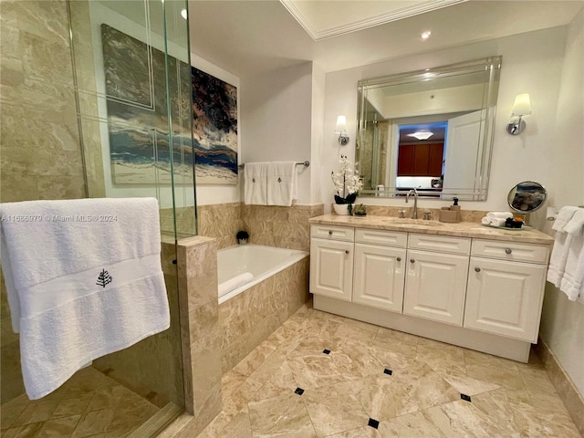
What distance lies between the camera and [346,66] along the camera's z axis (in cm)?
249

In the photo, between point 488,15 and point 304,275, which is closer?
point 488,15

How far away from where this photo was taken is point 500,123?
6.64 feet

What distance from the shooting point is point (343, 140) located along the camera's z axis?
2.59m

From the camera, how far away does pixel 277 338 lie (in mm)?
1968

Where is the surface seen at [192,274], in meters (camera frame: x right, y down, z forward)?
(-0.45, 0.25, 1.14)

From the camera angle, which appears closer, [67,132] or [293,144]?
[67,132]

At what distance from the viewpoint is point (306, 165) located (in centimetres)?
256

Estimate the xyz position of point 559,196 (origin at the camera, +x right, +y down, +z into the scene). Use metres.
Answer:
(1.79, -0.15, 1.69)

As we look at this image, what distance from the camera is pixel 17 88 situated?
124 cm

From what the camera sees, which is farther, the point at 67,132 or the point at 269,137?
the point at 269,137

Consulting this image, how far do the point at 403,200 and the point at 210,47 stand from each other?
2205 mm

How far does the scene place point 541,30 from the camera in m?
1.85

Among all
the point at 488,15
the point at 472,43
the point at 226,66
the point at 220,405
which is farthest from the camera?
the point at 226,66

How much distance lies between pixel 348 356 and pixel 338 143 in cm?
196

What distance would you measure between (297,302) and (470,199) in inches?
69.7

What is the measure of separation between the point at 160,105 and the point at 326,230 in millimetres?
1510

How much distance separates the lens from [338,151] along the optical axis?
266cm

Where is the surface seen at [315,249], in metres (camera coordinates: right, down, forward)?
(0.21, 0.28, 2.29)

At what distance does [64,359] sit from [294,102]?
2.51 metres

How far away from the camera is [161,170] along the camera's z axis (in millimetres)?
1201

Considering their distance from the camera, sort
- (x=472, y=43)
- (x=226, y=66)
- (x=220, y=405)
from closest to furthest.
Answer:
(x=220, y=405) < (x=472, y=43) < (x=226, y=66)

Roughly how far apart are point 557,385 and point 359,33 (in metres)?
2.65
